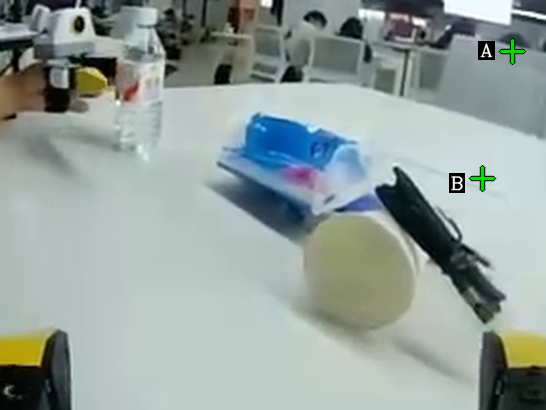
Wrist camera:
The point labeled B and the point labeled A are 1029 mm apart.
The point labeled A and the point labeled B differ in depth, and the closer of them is the point labeled B.
